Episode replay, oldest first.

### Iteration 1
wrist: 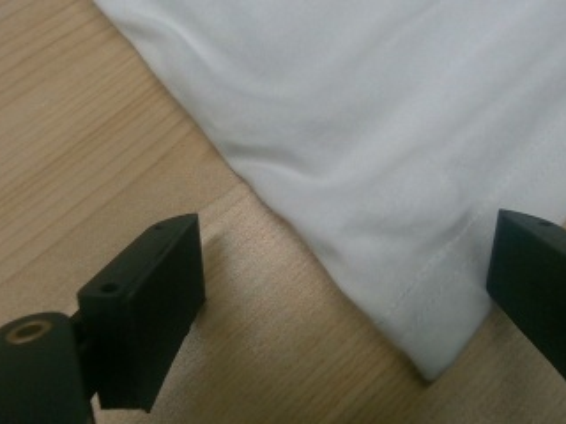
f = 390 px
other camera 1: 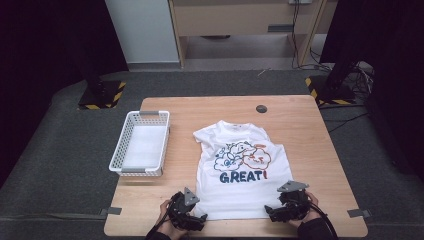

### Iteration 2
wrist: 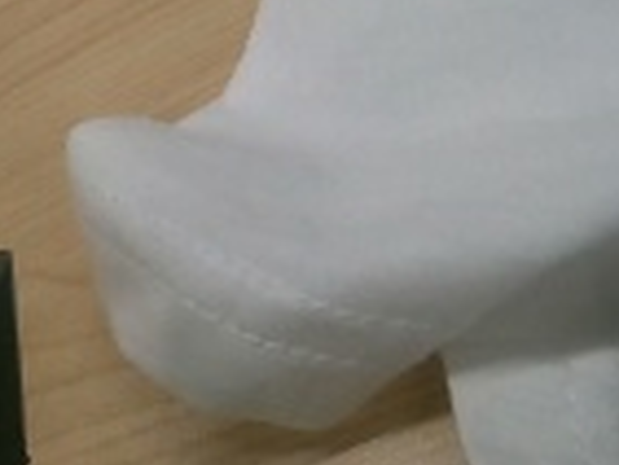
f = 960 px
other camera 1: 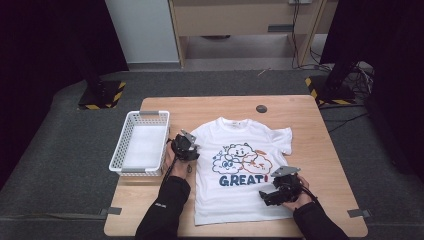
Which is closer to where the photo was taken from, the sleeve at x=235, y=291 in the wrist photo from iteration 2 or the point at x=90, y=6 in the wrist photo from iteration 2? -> the sleeve at x=235, y=291 in the wrist photo from iteration 2
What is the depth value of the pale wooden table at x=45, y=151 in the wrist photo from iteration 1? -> 12.4 centimeters
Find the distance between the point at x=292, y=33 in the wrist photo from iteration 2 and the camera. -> 13.6 centimeters
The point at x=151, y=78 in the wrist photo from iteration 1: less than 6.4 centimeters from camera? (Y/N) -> N
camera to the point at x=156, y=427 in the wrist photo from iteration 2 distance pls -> 12.7 centimeters
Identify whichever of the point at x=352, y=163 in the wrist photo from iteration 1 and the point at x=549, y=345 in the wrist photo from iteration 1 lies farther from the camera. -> the point at x=352, y=163 in the wrist photo from iteration 1
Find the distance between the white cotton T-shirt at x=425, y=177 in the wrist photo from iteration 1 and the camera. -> 11.4 centimeters
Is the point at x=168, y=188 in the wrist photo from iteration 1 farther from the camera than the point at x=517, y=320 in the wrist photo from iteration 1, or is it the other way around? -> the point at x=168, y=188 in the wrist photo from iteration 1
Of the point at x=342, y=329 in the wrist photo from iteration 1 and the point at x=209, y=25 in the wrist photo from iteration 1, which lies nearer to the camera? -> the point at x=342, y=329 in the wrist photo from iteration 1
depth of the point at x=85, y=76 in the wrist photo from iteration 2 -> 16.0 centimeters
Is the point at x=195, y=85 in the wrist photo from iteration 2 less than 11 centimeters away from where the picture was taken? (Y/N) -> N
